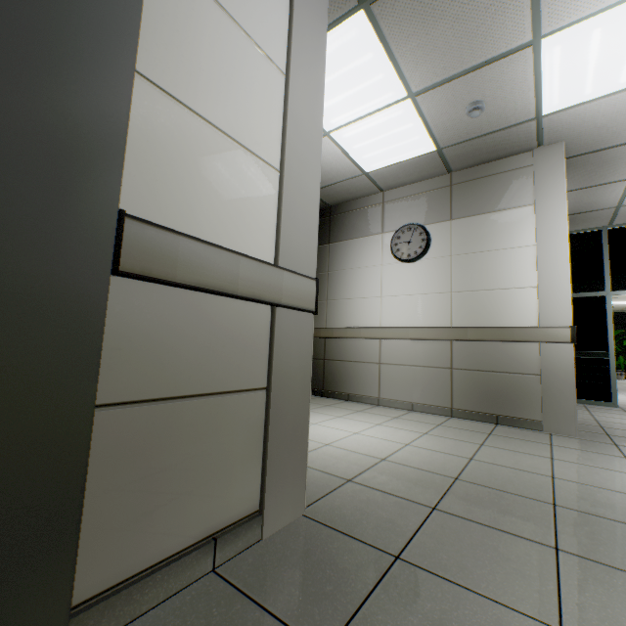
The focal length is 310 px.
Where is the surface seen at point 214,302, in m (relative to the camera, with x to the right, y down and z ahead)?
(-0.37, -0.04, 1.17)

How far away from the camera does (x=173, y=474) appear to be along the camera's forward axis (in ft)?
3.34

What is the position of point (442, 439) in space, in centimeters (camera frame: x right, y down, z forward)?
(121, 118, 292)

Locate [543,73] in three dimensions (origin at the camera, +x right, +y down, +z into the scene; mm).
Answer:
(2035, -2113, 2766)

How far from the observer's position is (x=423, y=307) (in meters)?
4.36

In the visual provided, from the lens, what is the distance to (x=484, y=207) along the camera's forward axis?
13.3ft

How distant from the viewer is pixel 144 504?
3.09 ft

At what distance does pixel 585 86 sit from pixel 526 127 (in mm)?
574

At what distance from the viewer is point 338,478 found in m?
1.93

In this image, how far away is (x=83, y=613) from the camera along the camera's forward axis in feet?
2.61

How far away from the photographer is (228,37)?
1255 millimetres

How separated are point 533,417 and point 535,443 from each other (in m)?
0.68

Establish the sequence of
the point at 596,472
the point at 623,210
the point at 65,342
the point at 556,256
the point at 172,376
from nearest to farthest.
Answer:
the point at 65,342, the point at 172,376, the point at 596,472, the point at 556,256, the point at 623,210

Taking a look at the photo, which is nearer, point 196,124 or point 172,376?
point 172,376

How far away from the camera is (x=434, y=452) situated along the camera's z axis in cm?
253

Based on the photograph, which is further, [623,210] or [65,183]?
[623,210]

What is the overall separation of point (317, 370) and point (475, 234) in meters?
3.10

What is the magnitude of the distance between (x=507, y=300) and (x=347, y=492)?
3166 mm

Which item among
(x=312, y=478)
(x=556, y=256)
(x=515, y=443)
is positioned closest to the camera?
(x=312, y=478)

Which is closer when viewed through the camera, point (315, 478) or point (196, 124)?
point (196, 124)

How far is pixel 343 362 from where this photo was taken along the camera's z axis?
197 inches

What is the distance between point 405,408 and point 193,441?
3.77 meters

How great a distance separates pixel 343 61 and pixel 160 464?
3279 mm
